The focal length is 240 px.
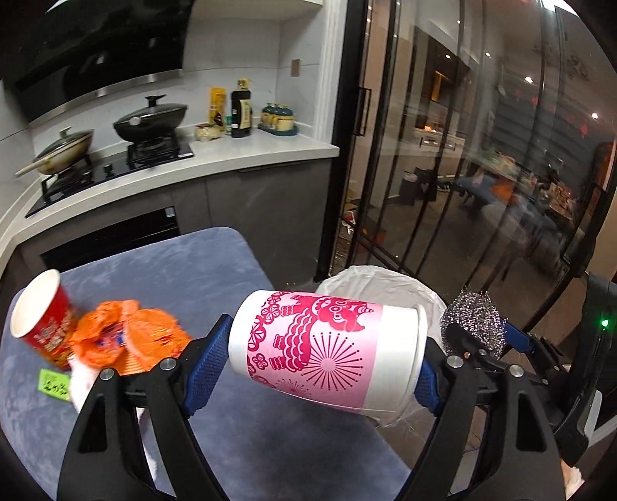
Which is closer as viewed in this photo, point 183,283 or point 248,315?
point 248,315

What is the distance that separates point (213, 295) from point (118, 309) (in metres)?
0.166

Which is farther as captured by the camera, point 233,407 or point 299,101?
point 299,101

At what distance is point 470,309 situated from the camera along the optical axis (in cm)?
17.6

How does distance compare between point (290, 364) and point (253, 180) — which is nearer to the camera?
point (290, 364)

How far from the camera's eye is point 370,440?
207mm

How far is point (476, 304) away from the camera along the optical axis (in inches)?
7.05

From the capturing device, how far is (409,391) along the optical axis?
0.251 ft

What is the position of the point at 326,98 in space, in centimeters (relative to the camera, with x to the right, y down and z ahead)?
(7.0, -61.0, 81.8)

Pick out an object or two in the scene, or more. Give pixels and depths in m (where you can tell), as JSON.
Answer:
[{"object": "red noodle cup", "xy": [42, 320]}, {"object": "bin", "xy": [370, 281], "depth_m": 0.454}, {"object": "green packet", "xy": [54, 385]}, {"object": "blue-grey table", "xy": [185, 262], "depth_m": 0.407}, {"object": "scourer", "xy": [472, 322], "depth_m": 0.169}]

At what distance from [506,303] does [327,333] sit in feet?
2.373

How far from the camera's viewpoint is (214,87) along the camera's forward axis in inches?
36.63

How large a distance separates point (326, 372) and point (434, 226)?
72.9cm

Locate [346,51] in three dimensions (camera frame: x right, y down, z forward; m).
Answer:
(0.143, -0.777, 0.677)

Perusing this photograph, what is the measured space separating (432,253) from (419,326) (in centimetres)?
73.5

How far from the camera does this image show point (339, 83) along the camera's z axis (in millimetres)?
774

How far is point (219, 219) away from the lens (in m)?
0.808

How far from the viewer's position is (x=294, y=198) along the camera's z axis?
3.091ft
